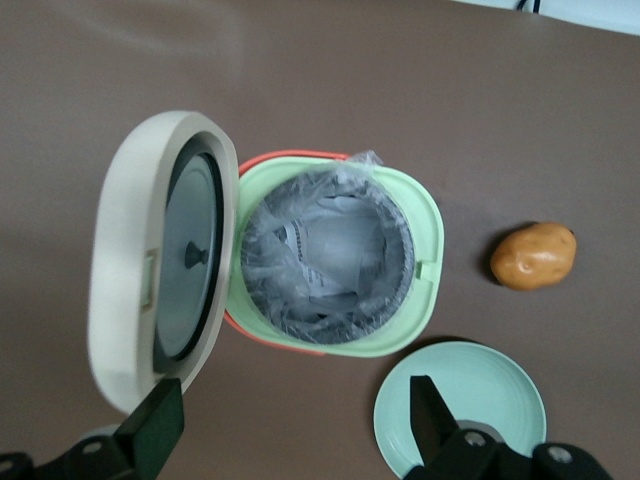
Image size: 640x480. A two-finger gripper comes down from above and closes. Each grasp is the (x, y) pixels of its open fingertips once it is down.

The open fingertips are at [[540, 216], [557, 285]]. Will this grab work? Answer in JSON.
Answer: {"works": true}

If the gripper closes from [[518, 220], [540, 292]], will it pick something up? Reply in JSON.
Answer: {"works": true}

